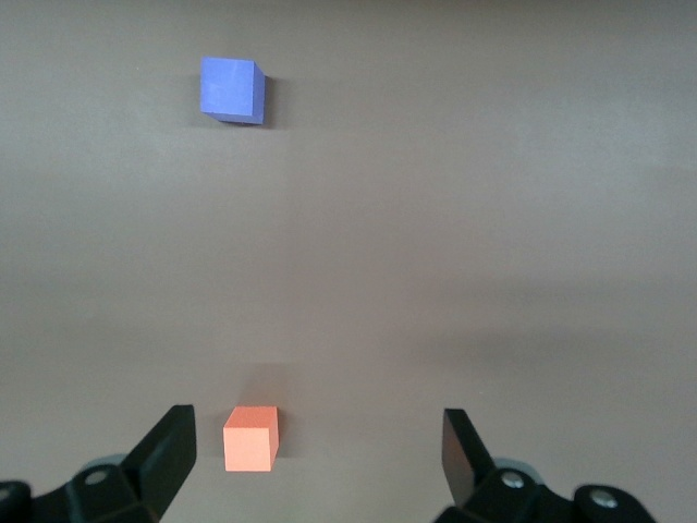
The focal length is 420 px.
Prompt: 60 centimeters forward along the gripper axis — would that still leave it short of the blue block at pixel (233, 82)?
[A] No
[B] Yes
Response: A

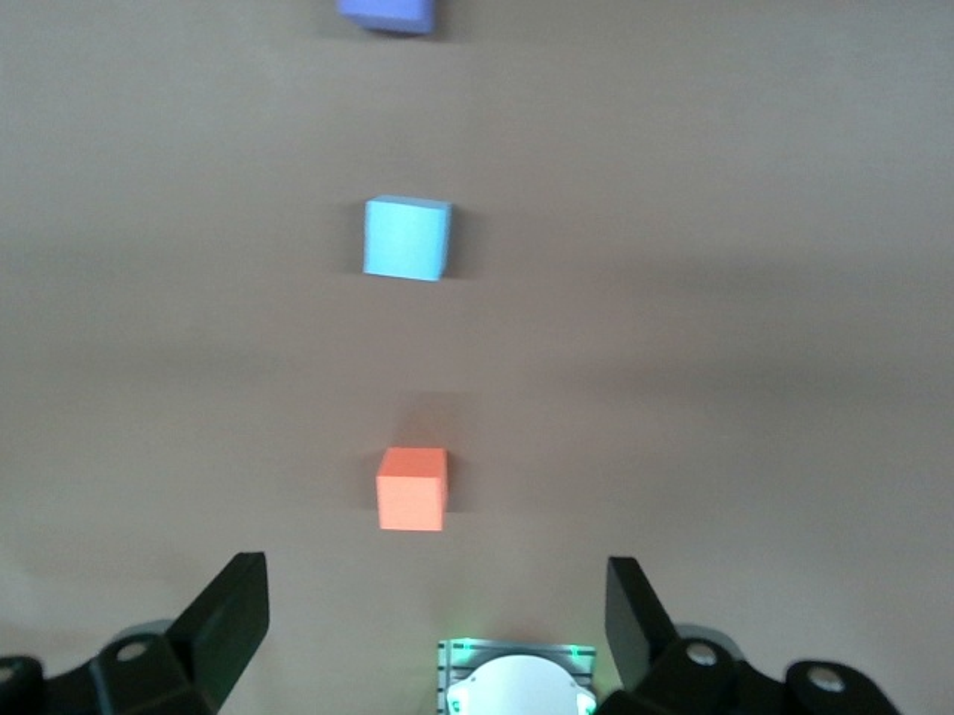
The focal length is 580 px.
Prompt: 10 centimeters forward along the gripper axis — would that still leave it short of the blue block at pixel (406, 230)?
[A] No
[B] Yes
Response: B

